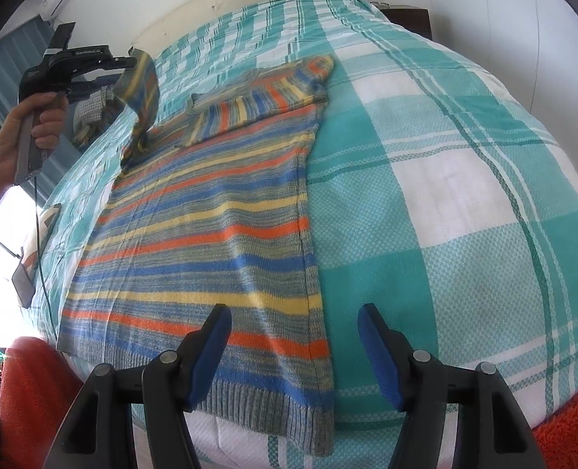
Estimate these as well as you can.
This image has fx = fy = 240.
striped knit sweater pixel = x=210, y=226
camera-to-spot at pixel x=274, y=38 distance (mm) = 746
